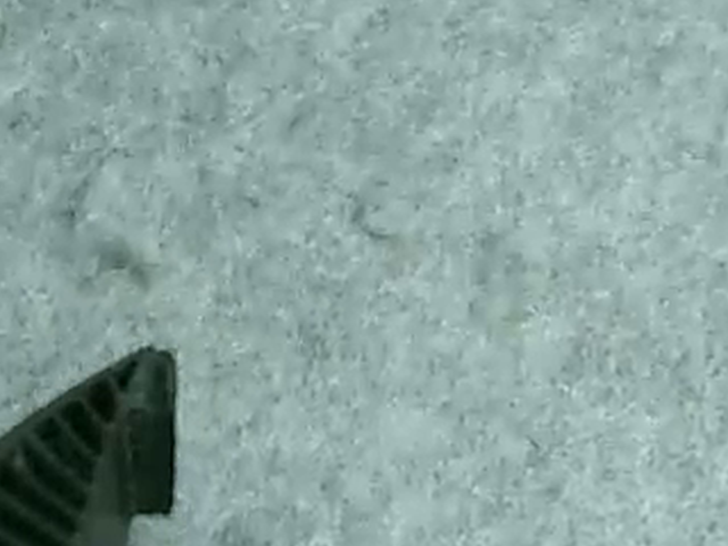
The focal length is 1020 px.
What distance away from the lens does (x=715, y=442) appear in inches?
8.77

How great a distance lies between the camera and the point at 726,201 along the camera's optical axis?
23.6cm

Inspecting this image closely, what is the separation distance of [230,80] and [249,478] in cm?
8.0

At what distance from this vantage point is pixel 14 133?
0.628 ft

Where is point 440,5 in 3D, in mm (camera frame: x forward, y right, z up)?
(230, 17, 60)

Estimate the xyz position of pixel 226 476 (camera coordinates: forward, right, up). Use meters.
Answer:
(0.191, -0.025, -0.037)

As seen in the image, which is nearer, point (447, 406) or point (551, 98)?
point (447, 406)

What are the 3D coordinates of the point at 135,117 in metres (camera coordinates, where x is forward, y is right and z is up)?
(0.200, -0.046, 0.031)

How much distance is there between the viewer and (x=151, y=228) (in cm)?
19.6

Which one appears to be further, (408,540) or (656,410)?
(656,410)

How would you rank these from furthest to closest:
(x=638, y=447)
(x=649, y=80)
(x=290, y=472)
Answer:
(x=649, y=80) > (x=638, y=447) > (x=290, y=472)

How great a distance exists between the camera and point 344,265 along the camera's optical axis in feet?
0.682

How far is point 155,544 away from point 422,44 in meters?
0.118

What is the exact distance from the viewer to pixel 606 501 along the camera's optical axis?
21.3cm

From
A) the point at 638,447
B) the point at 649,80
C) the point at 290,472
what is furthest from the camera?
the point at 649,80

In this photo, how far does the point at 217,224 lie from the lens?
201 millimetres

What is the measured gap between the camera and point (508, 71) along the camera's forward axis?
9.10 inches

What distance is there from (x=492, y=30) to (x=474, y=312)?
0.216ft

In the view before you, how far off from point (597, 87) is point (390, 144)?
52mm

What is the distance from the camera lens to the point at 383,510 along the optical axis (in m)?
0.199

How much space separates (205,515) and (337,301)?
0.048 meters

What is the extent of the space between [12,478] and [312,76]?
133mm

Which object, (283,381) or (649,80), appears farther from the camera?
(649,80)
